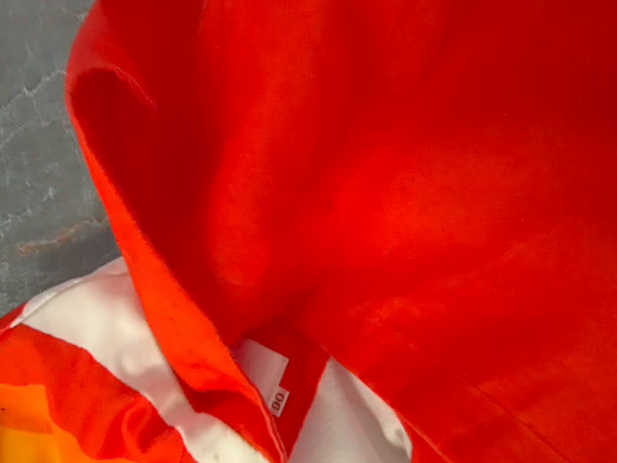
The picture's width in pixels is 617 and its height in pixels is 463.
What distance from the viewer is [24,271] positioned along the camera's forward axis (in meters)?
0.277

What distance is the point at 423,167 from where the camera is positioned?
6.62 inches

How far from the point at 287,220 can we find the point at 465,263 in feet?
0.182

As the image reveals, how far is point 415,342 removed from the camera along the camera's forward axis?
16.9 centimetres

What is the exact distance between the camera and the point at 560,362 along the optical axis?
0.495 feet

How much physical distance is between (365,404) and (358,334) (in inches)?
0.91

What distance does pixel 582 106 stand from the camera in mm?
159

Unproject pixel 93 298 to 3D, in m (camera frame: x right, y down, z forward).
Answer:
(-0.091, 0.026, 0.202)

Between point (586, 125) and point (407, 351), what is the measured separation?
78 mm

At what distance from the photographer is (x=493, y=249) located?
0.535 feet

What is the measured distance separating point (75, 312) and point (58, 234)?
8.2cm

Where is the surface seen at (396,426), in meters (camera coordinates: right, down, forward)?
(0.029, 0.063, 0.177)

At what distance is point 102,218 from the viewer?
253mm

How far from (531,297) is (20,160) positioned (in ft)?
0.888

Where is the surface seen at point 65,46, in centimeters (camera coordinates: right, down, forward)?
(-13.4, -9.5, 27.0)

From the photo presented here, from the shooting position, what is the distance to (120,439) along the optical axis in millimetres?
192

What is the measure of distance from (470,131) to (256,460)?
11.8 cm

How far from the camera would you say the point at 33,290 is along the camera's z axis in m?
0.273
